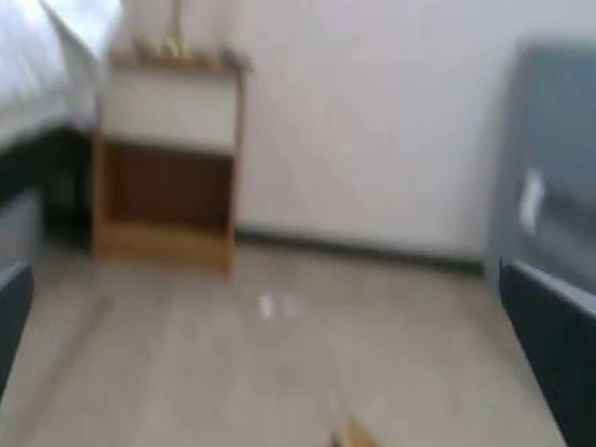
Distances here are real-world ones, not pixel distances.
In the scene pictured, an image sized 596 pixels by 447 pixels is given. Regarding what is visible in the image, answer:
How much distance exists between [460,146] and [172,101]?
0.94 m

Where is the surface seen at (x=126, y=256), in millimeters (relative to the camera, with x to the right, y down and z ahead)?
(-498, 72, 1594)

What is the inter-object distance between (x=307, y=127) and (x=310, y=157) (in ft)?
0.24

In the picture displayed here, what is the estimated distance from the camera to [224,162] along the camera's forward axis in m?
1.81

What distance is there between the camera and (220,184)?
5.971ft

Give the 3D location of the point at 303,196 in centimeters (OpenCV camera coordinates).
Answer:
(1.1, -6.4, 190.5)

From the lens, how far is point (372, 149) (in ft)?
6.23

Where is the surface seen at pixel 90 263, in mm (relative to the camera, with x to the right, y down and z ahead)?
(-584, 84, 1533)

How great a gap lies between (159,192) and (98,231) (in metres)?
0.30

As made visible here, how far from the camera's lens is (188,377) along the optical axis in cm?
108.6

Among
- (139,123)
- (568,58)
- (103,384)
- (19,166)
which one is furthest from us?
(568,58)

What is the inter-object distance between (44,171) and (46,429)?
612mm

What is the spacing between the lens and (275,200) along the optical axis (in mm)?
1901

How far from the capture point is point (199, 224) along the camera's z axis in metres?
1.83

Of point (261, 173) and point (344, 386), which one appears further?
point (261, 173)

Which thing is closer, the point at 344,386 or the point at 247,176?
the point at 344,386

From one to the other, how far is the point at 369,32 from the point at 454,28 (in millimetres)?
259

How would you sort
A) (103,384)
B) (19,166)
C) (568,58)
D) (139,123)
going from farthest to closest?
(568,58)
(139,123)
(19,166)
(103,384)

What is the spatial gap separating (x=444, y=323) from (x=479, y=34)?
28.56 inches

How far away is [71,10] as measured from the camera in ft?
3.93

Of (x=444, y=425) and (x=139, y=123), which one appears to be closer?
(x=444, y=425)

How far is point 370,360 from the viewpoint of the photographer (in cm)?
129.2

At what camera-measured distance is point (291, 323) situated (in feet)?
4.56
